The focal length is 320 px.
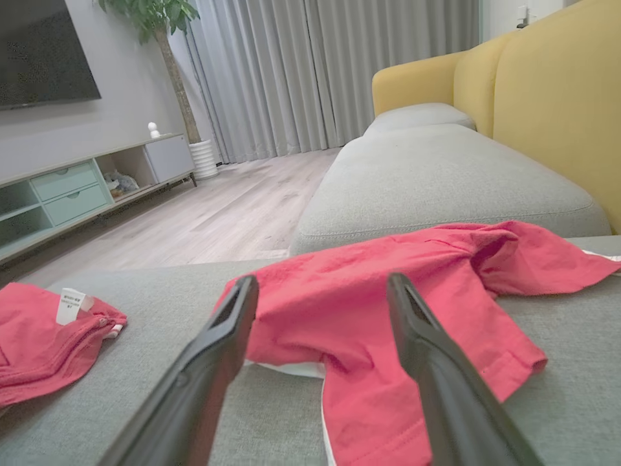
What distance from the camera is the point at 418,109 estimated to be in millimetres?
2139

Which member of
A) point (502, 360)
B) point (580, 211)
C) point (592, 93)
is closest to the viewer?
point (502, 360)

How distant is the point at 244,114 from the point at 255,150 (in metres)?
0.40

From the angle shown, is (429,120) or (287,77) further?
(287,77)

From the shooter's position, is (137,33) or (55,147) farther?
(137,33)

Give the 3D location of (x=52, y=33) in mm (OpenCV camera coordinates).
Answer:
(-1716, -1330, 2176)

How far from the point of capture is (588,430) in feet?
0.49

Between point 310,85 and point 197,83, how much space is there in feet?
4.35

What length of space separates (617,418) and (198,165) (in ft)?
11.25

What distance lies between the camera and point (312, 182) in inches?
92.34

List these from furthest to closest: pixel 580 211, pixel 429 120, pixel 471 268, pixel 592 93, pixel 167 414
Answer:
pixel 429 120, pixel 592 93, pixel 580 211, pixel 471 268, pixel 167 414

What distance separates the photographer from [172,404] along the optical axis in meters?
0.06

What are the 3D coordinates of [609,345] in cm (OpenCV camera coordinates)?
(19.8, 7.4, 19.4)

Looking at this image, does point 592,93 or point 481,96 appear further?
point 481,96

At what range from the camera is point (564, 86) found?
699 mm

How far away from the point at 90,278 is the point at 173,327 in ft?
0.97

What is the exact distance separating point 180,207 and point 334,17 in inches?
92.45

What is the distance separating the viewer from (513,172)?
24.80 inches

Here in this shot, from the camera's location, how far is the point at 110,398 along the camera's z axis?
0.24 meters

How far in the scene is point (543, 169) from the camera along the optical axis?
2.120ft

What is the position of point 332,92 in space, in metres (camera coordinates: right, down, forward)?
(0.235, -1.458, 3.445)

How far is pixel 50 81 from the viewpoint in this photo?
214.7 cm

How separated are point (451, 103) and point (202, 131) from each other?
267.1 centimetres
